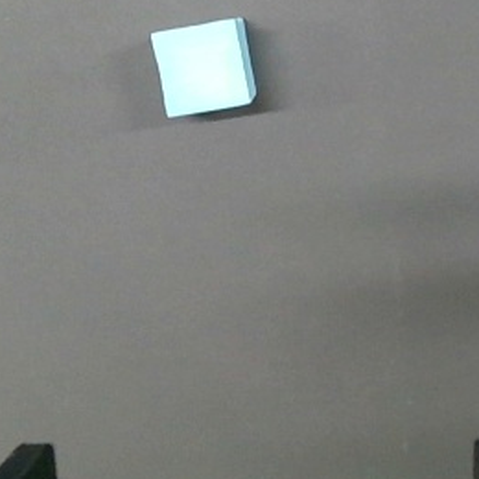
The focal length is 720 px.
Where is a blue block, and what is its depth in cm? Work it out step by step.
Pixel: (203, 61)
Endpoints: (161, 75), (250, 60)
Span in pixels = sqrt((250 - 161)^2 + (75 - 60)^2) = 90 px
Real span ≈ 6.3 cm
Distance = focal length * real span / span in pixels = 720 * 6.3 / 90 = 50.4 cm
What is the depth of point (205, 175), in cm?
57.8
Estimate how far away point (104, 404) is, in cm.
63.0
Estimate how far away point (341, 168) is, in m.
0.578
